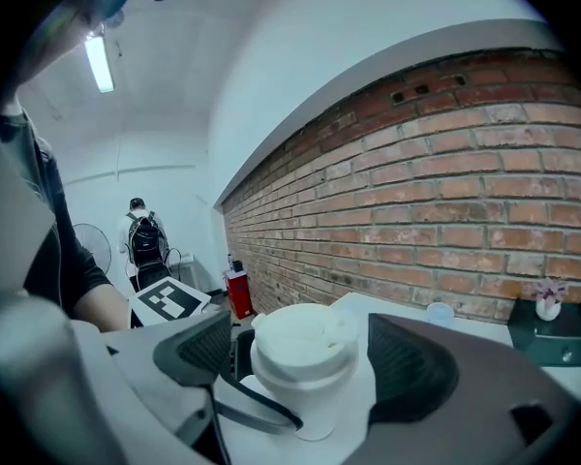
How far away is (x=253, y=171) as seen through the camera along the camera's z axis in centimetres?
106.9

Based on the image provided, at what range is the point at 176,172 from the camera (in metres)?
1.81

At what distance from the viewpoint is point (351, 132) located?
0.42 meters

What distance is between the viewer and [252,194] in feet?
3.69

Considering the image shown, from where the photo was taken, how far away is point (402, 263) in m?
0.35

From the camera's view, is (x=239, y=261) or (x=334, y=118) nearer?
(x=334, y=118)

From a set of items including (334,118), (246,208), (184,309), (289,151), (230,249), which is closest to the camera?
(184,309)

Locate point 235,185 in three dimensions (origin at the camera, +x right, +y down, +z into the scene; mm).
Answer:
(-493, -423, 1251)

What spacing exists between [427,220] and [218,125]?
202.4 centimetres

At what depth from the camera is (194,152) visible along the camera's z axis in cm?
194.9

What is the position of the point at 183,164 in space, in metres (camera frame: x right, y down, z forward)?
(-1.636, -1.046, 1.863)

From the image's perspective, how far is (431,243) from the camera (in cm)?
28.1

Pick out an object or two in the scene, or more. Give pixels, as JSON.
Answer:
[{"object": "lid", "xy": [302, 342]}]

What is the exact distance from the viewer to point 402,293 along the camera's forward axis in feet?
1.14

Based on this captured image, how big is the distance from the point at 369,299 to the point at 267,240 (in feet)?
2.42

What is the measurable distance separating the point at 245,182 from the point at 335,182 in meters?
0.94

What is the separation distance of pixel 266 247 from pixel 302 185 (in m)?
0.54

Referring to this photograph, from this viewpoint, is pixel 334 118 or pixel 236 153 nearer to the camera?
pixel 334 118
